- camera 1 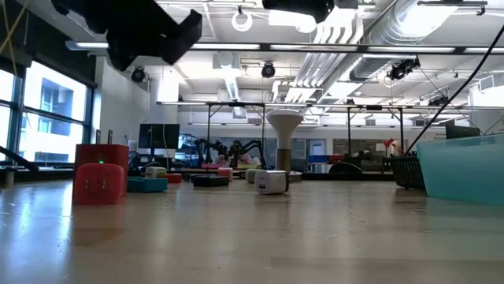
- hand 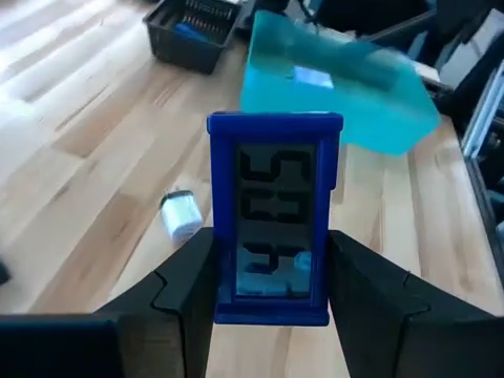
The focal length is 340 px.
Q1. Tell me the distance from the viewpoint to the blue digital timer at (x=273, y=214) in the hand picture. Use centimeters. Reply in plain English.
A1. The camera's distance to the blue digital timer at (x=273, y=214) in the hand picture comes out to 9.3 cm.

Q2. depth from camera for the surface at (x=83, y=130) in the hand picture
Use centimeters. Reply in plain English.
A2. From the lens, the surface at (x=83, y=130) in the hand picture is about 35.0 cm away.

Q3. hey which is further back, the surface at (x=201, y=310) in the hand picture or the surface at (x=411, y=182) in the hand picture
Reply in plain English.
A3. Between the surface at (x=411, y=182) in the hand picture and the surface at (x=201, y=310) in the hand picture, the one that lies farther from the camera is the surface at (x=411, y=182) in the hand picture.

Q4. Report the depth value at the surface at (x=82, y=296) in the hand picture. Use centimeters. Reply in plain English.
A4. The surface at (x=82, y=296) in the hand picture sits 24.3 cm from the camera.

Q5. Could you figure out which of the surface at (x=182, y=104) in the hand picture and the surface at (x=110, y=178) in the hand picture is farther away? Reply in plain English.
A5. Between the surface at (x=182, y=104) in the hand picture and the surface at (x=110, y=178) in the hand picture, the more distant from the lens is the surface at (x=182, y=104) in the hand picture.

